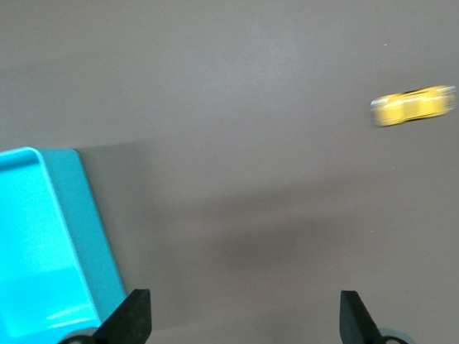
real length of the yellow beetle car:
134 millimetres.
true width of the yellow beetle car:
45 millimetres.
line length the yellow beetle car at (x=392, y=109) to the bright turquoise plastic bin at (x=61, y=287):
642 millimetres.
